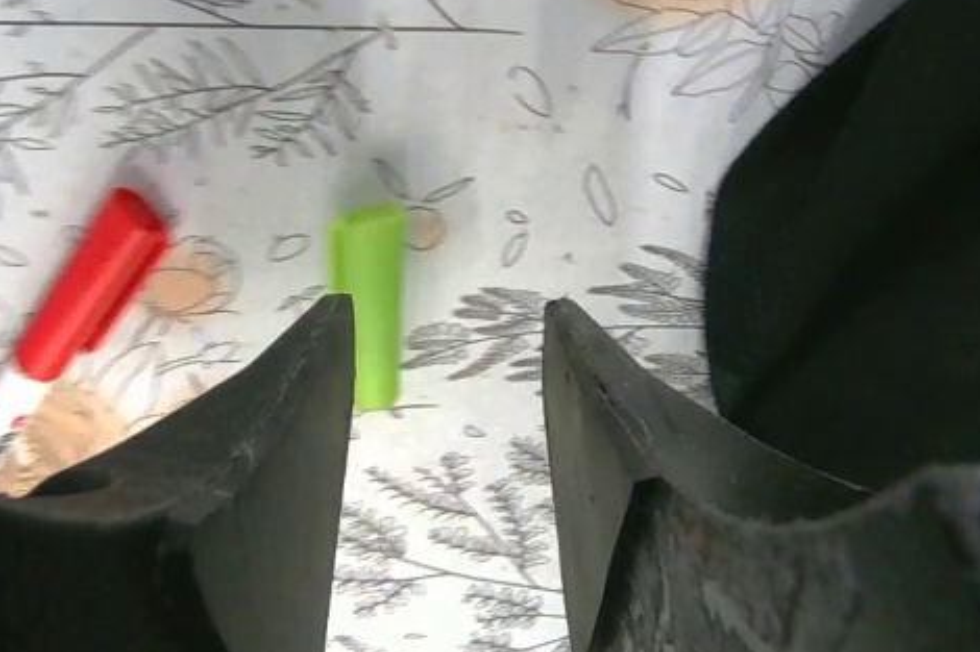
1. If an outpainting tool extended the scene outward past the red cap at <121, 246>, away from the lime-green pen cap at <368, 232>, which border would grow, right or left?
left
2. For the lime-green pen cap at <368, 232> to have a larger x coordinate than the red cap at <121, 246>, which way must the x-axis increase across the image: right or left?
right
